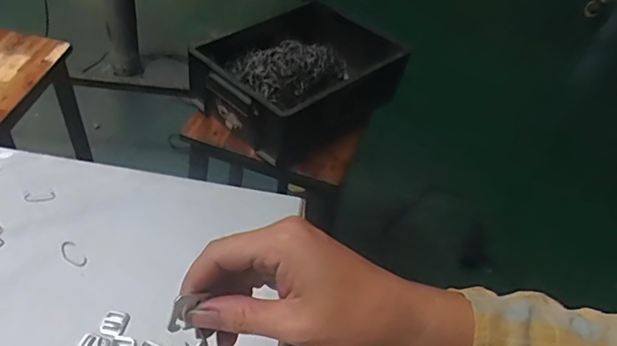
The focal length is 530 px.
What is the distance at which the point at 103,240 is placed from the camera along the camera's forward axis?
550mm

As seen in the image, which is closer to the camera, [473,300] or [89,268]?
[473,300]

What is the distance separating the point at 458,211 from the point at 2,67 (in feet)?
4.654

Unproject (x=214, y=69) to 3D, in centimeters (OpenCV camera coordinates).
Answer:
(-15.8, -17.2, 88.8)

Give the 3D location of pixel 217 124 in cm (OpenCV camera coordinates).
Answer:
(-16.8, -8.8, 96.2)

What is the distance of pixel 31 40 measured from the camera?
103.9cm

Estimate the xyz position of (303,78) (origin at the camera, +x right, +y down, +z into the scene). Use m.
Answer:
(-0.012, -0.159, 0.922)

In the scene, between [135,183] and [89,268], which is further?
[135,183]

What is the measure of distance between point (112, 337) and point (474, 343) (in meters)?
0.331

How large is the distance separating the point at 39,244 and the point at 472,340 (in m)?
0.446

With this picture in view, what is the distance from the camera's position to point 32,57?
998mm

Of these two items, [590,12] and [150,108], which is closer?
[150,108]

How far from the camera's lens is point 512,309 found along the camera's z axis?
0.307 metres

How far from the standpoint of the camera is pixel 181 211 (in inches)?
23.36

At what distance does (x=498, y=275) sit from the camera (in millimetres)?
1661

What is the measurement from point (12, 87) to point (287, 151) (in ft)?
1.765

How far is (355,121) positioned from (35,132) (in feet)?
4.677

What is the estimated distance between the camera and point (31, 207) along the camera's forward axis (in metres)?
0.564

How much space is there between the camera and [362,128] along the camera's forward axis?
3.248 ft

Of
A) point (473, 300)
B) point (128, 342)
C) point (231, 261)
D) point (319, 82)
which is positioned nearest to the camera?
point (231, 261)

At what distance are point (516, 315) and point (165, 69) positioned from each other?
1.950m

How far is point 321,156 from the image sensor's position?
2.955 feet

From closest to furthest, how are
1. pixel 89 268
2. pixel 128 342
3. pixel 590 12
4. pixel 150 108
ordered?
pixel 128 342 → pixel 89 268 → pixel 150 108 → pixel 590 12
